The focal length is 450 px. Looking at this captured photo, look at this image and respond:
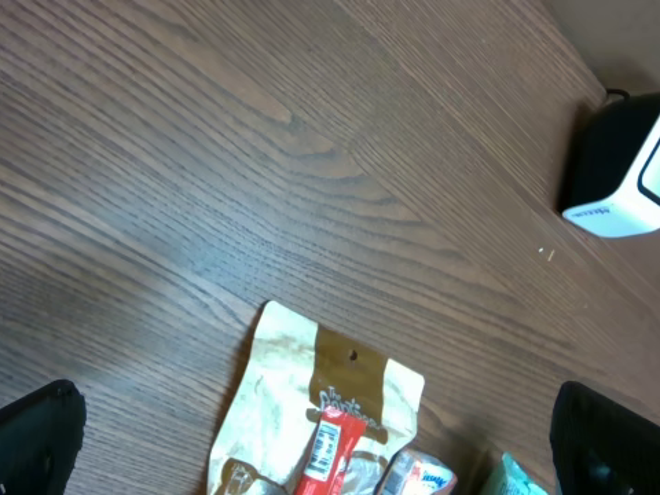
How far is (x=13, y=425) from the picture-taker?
0.068 metres

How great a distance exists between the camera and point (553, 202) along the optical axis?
1.441ft

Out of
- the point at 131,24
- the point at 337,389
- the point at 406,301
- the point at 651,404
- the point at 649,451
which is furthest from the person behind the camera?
the point at 651,404

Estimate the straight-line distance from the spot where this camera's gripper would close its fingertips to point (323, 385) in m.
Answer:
0.200

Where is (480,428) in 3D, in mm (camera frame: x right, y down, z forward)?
(131, 158, 393)

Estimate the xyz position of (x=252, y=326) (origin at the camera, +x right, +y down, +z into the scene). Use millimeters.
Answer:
(-50, 50, 283)

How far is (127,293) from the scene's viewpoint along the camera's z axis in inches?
9.65

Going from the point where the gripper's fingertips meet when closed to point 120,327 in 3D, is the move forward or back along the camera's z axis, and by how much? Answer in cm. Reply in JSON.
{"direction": "forward", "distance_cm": 14.9}

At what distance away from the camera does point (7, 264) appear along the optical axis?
0.710ft

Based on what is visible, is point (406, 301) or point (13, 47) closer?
point (13, 47)

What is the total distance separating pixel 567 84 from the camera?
0.448m

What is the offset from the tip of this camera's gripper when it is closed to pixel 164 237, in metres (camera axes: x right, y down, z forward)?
(-0.091, -0.040, 0.160)

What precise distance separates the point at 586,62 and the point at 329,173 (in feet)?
1.092

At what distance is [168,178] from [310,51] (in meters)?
0.131

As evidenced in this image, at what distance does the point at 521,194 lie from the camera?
415mm

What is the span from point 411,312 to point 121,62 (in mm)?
260

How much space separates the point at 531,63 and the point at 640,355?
357 millimetres

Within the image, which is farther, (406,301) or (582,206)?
(582,206)

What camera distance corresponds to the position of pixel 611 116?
1.380ft

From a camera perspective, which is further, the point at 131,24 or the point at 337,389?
the point at 337,389

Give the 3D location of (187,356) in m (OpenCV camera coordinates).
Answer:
(-0.085, 0.065, 0.263)

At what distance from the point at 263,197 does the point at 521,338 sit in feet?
0.926

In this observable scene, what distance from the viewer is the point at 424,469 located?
32.2 centimetres

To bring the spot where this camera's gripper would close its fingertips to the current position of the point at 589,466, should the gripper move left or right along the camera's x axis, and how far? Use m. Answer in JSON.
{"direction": "right", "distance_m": 0.051}

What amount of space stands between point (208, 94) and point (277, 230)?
3.69 inches

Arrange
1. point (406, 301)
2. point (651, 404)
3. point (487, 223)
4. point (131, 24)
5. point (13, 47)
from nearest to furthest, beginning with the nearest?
1. point (13, 47)
2. point (131, 24)
3. point (406, 301)
4. point (487, 223)
5. point (651, 404)

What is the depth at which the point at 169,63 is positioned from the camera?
25.5 cm
